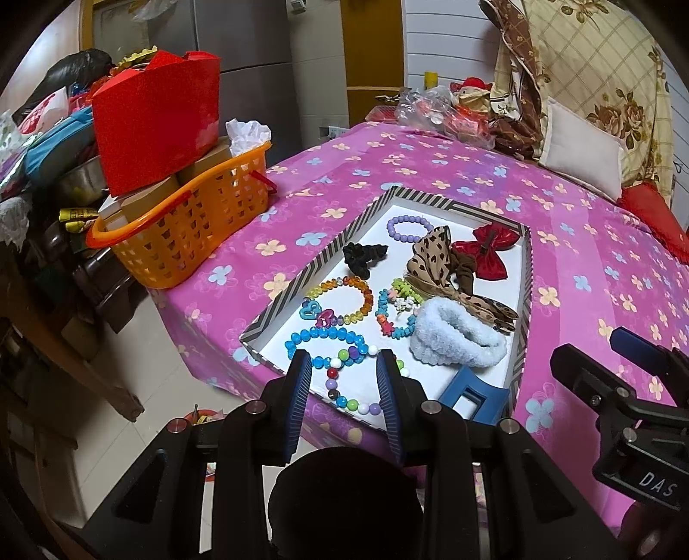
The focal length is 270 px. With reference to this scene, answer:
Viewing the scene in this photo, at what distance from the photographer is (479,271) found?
28.8cm

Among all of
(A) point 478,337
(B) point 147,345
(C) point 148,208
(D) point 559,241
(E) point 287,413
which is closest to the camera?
(E) point 287,413

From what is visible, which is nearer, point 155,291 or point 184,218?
point 184,218

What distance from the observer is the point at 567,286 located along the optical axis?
272mm

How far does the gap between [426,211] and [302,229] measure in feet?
0.632

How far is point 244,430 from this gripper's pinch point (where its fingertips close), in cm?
7.2

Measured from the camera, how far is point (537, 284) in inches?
11.08

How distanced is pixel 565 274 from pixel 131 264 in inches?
24.23

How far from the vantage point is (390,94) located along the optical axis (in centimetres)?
107.4

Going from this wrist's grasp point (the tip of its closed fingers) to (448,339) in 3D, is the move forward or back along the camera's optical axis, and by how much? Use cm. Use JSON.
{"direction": "forward", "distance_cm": 6.1}

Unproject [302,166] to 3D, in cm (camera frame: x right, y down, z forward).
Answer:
(-10.0, -28.9, 57.5)

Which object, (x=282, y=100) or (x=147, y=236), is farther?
(x=282, y=100)

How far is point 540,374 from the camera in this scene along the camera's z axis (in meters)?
0.201

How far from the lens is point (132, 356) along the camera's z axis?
0.731 meters

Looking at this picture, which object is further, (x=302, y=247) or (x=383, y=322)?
(x=302, y=247)

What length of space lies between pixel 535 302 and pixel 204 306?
0.404 meters

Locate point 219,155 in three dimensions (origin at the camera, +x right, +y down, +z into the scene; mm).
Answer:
(-181, -192, 316)

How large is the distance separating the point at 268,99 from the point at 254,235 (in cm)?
114.1

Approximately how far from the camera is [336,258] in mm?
315

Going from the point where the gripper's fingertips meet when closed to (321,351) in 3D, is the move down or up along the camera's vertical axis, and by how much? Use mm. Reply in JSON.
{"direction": "down", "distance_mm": 23}

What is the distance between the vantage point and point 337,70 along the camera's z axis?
43.97 inches

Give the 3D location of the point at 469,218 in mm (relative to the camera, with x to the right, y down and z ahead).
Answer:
(186, -106, 356)

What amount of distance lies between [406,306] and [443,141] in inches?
28.03

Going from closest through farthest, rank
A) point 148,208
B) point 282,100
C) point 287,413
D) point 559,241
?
1. point 287,413
2. point 148,208
3. point 559,241
4. point 282,100

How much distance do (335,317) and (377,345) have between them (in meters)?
0.051

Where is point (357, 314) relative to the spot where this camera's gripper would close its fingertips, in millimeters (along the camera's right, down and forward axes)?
(13, -10, 132)

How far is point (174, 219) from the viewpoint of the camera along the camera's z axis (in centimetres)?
27.1
